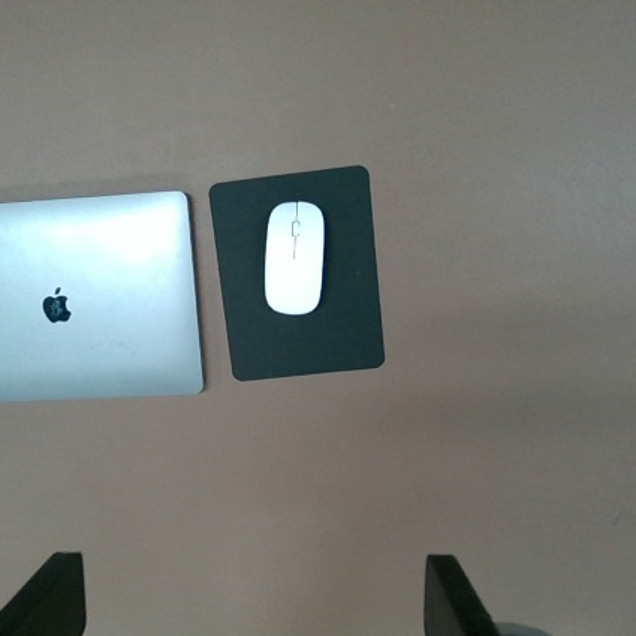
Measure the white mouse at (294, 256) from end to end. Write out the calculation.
Physical size ≈ 11.2 cm
Opposite edges: (294, 202), (294, 315)
Apparent size = 315 - 202 = 113 px
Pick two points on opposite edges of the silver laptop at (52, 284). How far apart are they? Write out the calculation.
Physical size ≈ 21.1 cm
Opposite edges: (47, 201), (61, 398)
Apparent size = sqrt((61 - 47)^2 + (398 - 201)^2) = 197 px
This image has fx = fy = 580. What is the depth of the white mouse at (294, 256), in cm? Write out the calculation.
Depth = focal length * physical size / apparent size = 580 * 11.2 / 113 = 57.5 cm
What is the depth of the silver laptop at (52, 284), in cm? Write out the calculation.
Depth = focal length * physical size / apparent size = 580 * 21.1 / 197 = 62.1 cm
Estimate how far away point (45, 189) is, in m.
0.603
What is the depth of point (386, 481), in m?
0.646
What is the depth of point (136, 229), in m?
0.600
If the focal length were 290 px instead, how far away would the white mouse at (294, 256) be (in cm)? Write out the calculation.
Depth = focal length * physical size / apparent size = 290 * 11.2 / 113 = 28.7 cm
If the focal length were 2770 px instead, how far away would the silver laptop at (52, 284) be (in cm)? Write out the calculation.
Depth = focal length * physical size / apparent size = 2770 * 21.1 / 197 = 296.7 cm
